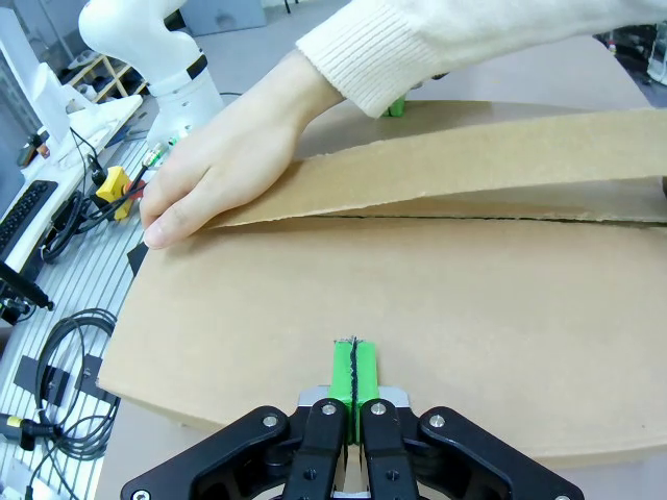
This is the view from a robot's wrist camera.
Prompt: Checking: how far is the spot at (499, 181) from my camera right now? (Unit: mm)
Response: Looks like 160 mm.

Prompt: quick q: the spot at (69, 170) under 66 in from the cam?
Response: yep

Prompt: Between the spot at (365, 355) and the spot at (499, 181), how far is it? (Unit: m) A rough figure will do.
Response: 0.10 m

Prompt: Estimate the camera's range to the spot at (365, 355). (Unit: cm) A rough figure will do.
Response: It's about 13 cm away.

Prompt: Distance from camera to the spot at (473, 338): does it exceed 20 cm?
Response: nope

